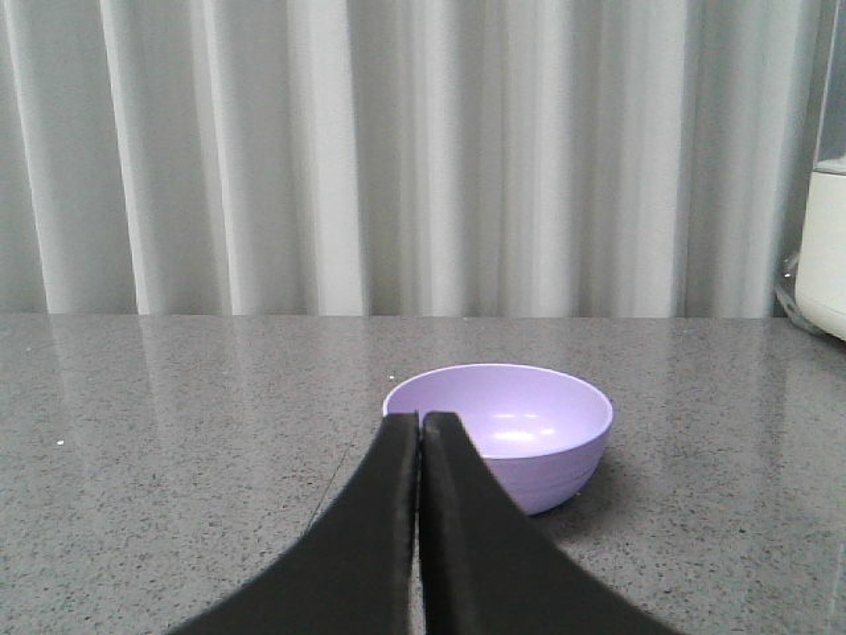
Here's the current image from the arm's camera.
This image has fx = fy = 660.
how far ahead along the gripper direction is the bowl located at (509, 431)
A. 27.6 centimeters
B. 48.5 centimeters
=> A
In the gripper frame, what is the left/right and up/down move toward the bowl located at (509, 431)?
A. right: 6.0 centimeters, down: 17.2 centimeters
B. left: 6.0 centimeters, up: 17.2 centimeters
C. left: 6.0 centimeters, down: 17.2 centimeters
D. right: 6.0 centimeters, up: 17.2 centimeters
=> A
